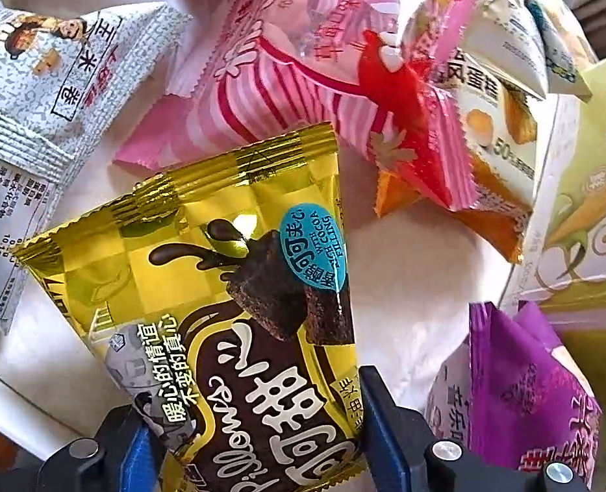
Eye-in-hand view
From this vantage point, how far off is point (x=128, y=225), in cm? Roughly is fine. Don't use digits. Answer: seven centimetres
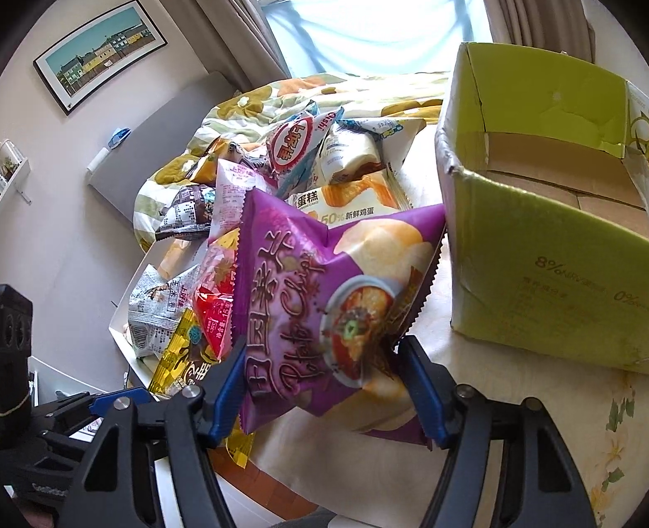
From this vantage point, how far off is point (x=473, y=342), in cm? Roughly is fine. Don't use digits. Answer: fourteen centimetres
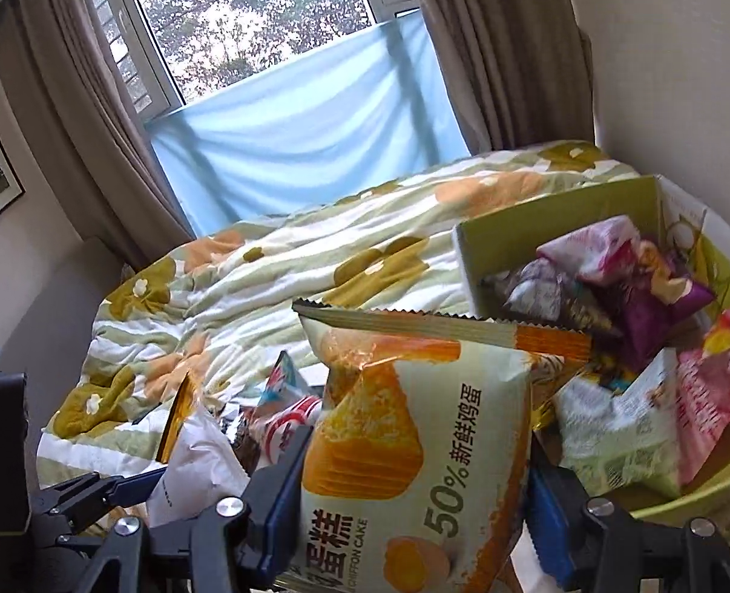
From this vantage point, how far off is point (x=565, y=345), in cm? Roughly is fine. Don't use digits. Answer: ten centimetres
